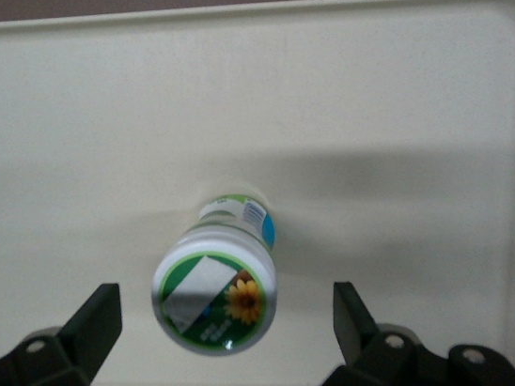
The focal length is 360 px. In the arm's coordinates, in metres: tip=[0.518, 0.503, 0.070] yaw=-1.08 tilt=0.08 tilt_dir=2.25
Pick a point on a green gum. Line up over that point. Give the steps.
Green gum: at (217, 288)
Going straight down, the gripper lands at: (228, 285)
Error right in the image ~ -0.004 m
Error up in the image ~ 0.001 m
Image right, in the arm's axes = (cos(yaw), sin(yaw)) = (cos(-1.08), sin(-1.08)) = (0.471, -0.882)
Image up, in the arm's axes = (-sin(yaw), cos(yaw)) = (0.882, 0.471)
Move = error right * image right + error up * image up = -0.004 * (0.471, -0.882) + 0.001 * (0.882, 0.471) = (-0.001, 0.004) m
Goal = tip + move = (0.518, 0.503) + (-0.001, 0.004) = (0.517, 0.507) m
Distance to move = sqrt((-0.001)**2 + 0.004**2) = 0.004 m
Already lined up (within 0.02 m)? 0.004 < 0.02, so yes
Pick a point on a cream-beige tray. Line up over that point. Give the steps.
Cream-beige tray: at (398, 76)
Going straight down, the gripper lands at: (228, 285)
Error right in the image ~ 0.092 m
Error up in the image ~ 0.092 m
Image right, in the arm's axes = (cos(yaw), sin(yaw)) = (cos(-1.08), sin(-1.08)) = (0.471, -0.882)
Image up, in the arm's axes = (-sin(yaw), cos(yaw)) = (0.882, 0.471)
Move = error right * image right + error up * image up = 0.092 * (0.471, -0.882) + 0.092 * (0.882, 0.471) = (0.124, -0.038) m
Goal = tip + move = (0.518, 0.503) + (0.124, -0.038) = (0.642, 0.465) m
Distance to move = sqrt(0.124**2 + (-0.038)**2) = 0.130 m
Already lined up (within 0.02 m)? 0.130 >= 0.02, so no
